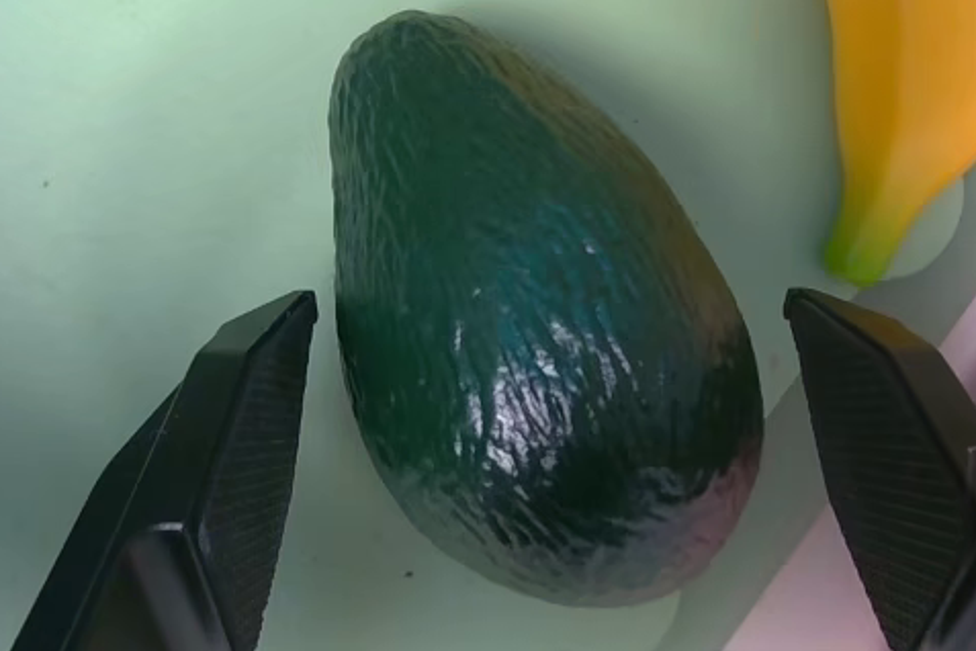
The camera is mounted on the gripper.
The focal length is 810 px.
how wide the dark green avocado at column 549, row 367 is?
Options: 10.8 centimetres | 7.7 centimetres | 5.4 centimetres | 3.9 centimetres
5.4 centimetres
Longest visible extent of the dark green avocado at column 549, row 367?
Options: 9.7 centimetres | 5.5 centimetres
9.7 centimetres
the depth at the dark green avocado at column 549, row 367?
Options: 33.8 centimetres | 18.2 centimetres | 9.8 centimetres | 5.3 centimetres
9.8 centimetres
